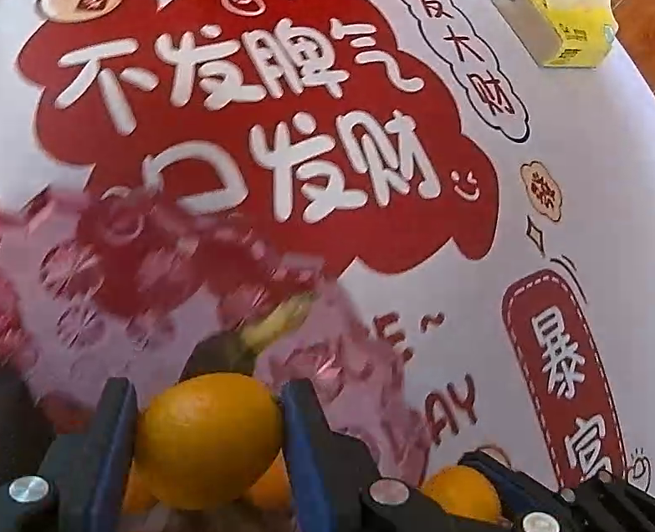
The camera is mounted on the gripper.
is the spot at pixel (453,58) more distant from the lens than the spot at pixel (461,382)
Yes
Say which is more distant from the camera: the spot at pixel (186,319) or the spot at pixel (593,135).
The spot at pixel (593,135) is more distant.
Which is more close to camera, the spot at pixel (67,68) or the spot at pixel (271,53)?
The spot at pixel (67,68).
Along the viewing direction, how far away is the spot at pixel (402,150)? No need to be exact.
I'd say 38 cm.
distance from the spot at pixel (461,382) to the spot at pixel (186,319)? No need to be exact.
The distance is about 19 cm.
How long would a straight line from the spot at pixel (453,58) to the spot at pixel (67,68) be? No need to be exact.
It's about 34 cm.
